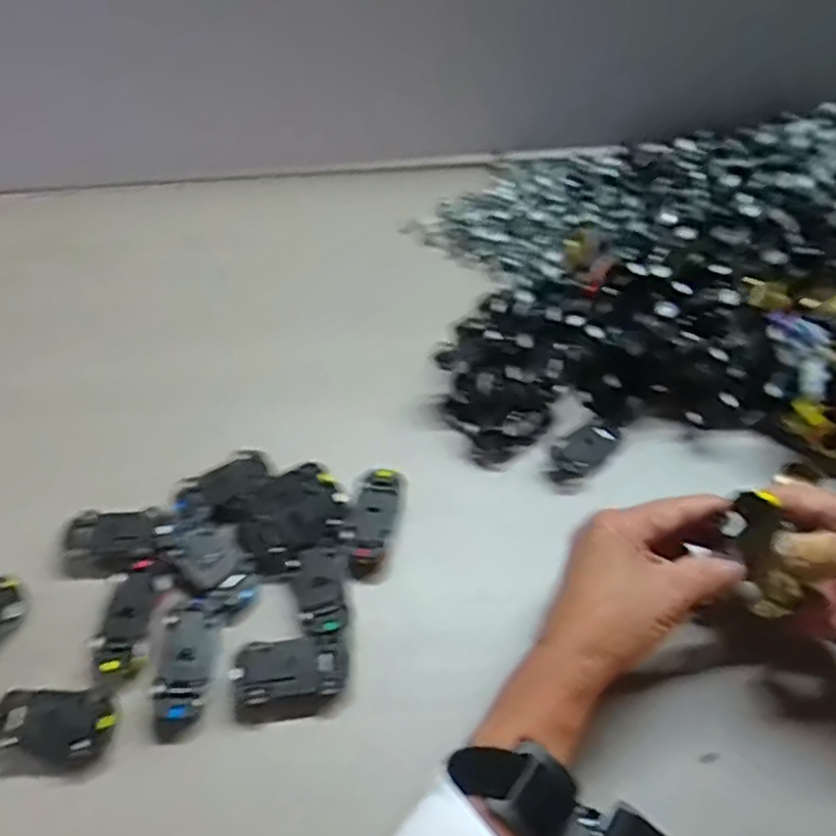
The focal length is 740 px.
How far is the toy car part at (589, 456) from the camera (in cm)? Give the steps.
Edges: (554, 486), (617, 427)
True span: about 6.1 cm
Span in pixels = sqrt((617 - 554)^2 + (486 - 427)^2) = 86 px
Depth = focal length * true span / span in pixels = 740 * 6.1 / 86 = 52.5 cm
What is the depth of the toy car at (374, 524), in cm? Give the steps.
Edges: (386, 468), (357, 580)
True span: about 7.4 cm
Span in pixels = sqrt((386 - 357)^2 + (580 - 468)^2) = 116 px
Depth = focal length * true span / span in pixels = 740 * 7.4 / 116 = 47.2 cm
